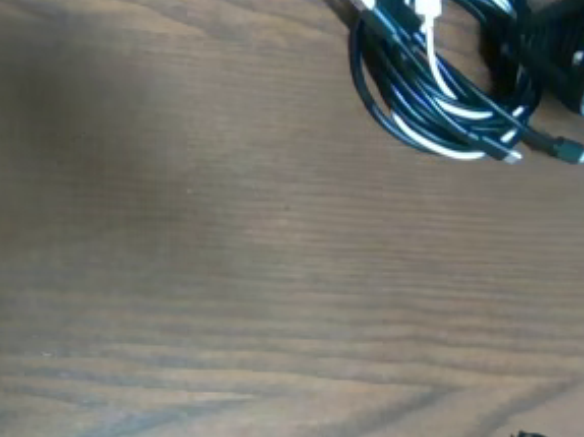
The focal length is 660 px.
depth from camera for the point at <546, 350>
Options: 939 millimetres | 379 millimetres | 596 millimetres
379 millimetres
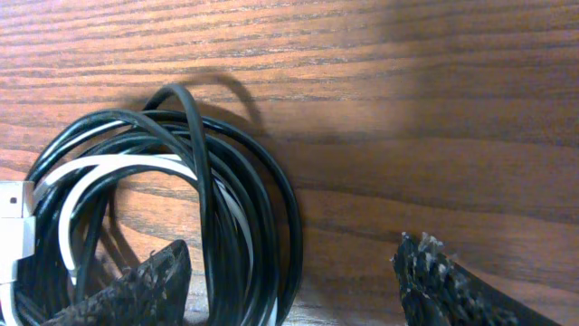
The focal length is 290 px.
depth from camera for the point at <122, 15>
Options: 65 millimetres | 98 millimetres | 147 millimetres | 220 millimetres
147 millimetres
